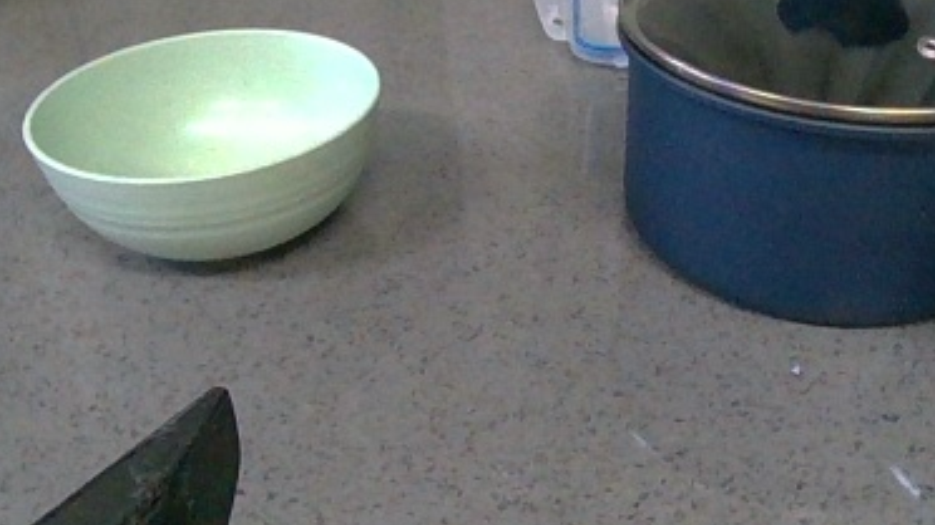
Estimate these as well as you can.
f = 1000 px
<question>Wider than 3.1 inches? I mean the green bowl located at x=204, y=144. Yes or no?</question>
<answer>Yes</answer>
